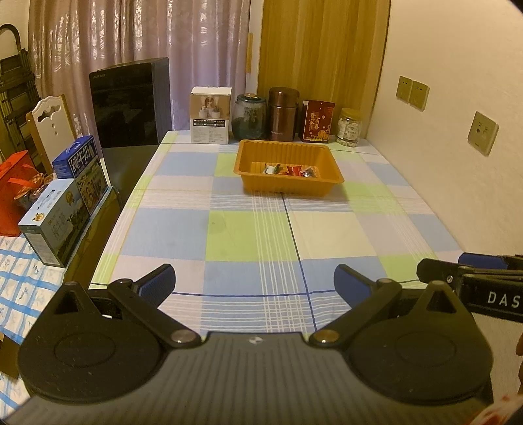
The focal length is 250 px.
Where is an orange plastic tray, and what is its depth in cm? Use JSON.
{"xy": [255, 154], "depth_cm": 74.4}
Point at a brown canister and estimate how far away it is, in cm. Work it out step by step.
Pixel: (282, 111)
Edge pixels: (267, 112), (297, 115)
Apparent span = √((297 - 267)² + (115 - 112)²) = 30 px
Actual span ≈ 10.7 cm
Depth = focal length × actual span / apparent span = 250 × 10.7 / 30 = 89.2 cm
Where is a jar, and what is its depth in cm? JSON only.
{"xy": [349, 121], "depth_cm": 85.5}
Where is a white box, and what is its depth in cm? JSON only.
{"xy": [209, 104], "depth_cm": 74.4}
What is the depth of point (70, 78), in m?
1.32
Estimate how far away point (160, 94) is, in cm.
95.4
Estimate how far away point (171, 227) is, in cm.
49.9
